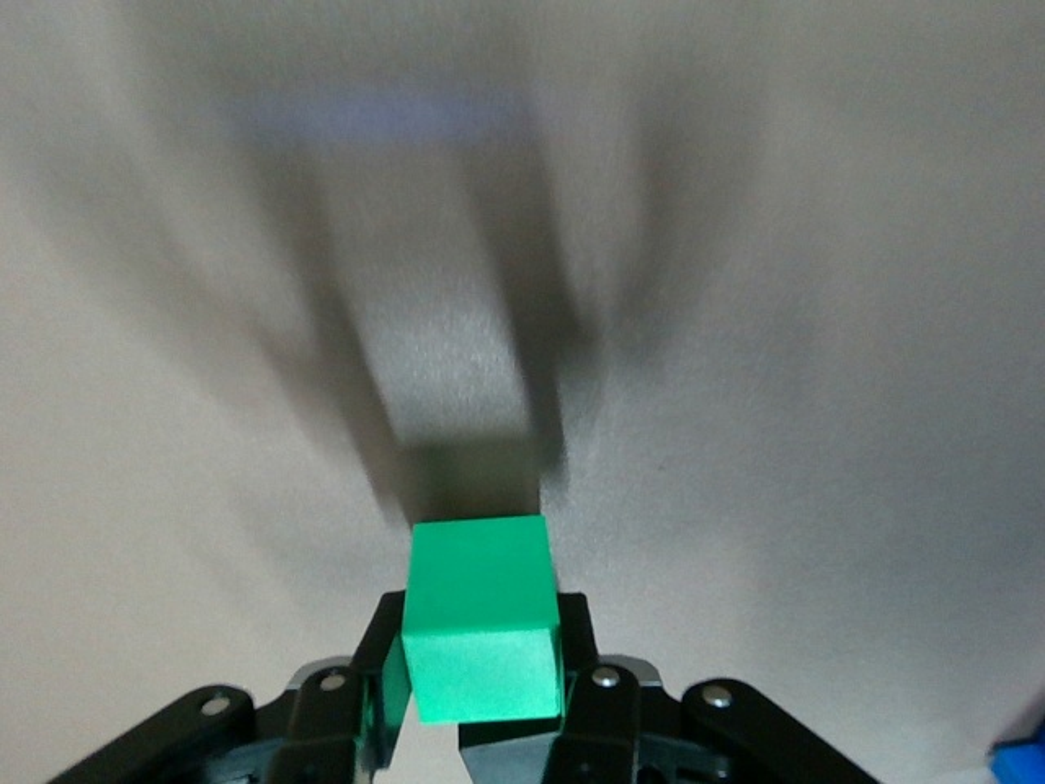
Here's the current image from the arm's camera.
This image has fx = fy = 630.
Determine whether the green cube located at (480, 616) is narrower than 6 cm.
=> yes
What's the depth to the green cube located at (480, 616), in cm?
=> around 13.9 cm
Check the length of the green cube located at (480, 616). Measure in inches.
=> around 1.9 in
